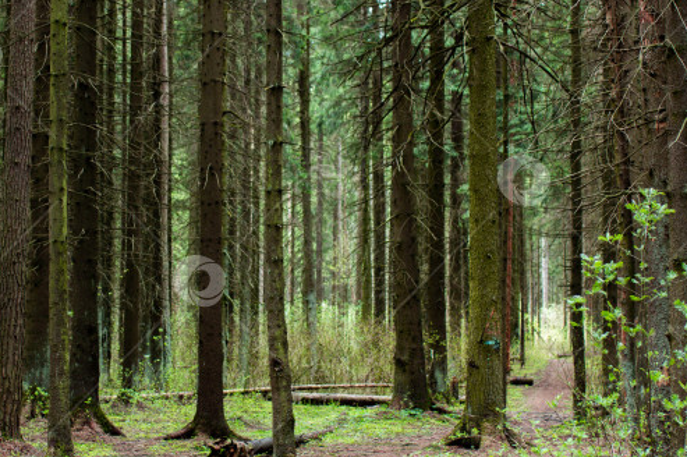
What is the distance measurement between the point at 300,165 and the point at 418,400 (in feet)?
36.1

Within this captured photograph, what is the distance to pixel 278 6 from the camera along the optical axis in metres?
8.64

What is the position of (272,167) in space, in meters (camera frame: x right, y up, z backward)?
(-0.80, 0.68, -8.71)

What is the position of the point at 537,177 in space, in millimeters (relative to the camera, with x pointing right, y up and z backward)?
(6455, 1725, -26847)

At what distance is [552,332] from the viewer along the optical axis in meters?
49.7

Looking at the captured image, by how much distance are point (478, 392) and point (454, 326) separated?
12.8 meters

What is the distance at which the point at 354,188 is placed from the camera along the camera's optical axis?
31103 millimetres

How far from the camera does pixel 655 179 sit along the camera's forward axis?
20.3 ft

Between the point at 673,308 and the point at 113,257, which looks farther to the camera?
the point at 113,257

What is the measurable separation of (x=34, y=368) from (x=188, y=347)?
10.1 meters

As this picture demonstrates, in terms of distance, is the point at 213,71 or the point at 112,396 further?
the point at 112,396

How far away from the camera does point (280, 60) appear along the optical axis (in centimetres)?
869

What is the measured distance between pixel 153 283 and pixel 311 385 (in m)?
4.87

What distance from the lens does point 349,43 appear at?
21855 millimetres

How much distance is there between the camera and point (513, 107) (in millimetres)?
22475

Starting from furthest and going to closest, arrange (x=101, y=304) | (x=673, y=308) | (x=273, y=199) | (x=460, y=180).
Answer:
(x=460, y=180), (x=101, y=304), (x=273, y=199), (x=673, y=308)

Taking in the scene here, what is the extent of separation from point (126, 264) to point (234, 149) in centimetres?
501

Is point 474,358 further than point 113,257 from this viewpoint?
No

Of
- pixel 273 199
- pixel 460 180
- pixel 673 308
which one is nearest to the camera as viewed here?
pixel 673 308

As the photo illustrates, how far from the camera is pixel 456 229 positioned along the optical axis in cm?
2334

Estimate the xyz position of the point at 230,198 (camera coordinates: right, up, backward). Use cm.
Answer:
(-251, 67, -1721)

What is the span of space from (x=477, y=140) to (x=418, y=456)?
4.08 m

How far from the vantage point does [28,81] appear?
9854mm
